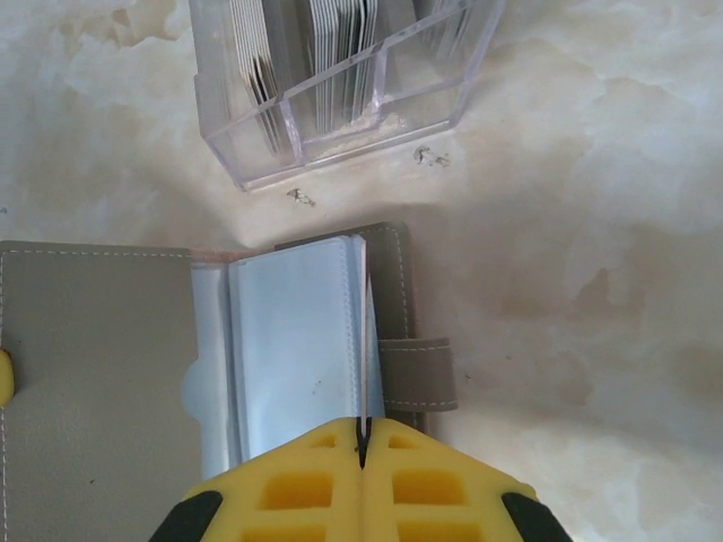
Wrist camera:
i need the depth for the sleeves at (294, 339)
Answer in centimeters. Digits only.
Answer:
14
Pixel (397, 278) vs pixel (125, 108): is the first one nearer the camera?
Answer:
yes
Along the viewing direction, how far away is pixel (115, 239), in centimeters? Digits only.
Answer:
21
Which one is deeper in the image, pixel (511, 213) or pixel (141, 133)?
Answer:
pixel (141, 133)
